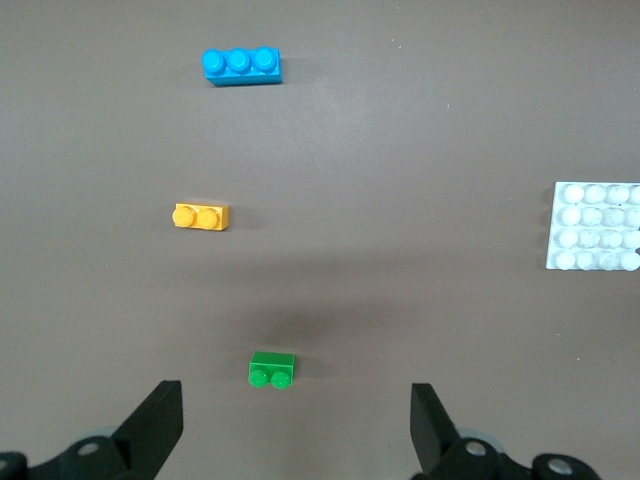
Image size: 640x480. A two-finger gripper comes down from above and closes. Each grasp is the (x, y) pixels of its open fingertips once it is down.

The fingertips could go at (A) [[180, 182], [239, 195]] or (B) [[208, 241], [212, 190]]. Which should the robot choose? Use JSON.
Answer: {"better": "B", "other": "misses"}

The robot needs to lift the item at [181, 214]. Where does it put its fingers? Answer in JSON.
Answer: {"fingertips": [[202, 233], [205, 196]]}

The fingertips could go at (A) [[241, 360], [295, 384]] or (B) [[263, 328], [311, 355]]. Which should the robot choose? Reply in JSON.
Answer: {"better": "A", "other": "misses"}

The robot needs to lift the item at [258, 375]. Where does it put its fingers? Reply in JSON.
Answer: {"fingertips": [[263, 343], [283, 391]]}

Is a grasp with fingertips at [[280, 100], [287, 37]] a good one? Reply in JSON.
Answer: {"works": false, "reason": "off_balance"}

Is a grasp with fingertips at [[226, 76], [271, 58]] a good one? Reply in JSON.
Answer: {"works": false, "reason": "too_narrow"}

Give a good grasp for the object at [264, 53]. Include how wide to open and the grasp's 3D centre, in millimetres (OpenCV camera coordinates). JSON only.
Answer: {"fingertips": [[243, 46], [246, 89]], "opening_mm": 53, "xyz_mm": [-101, -228, 498]}

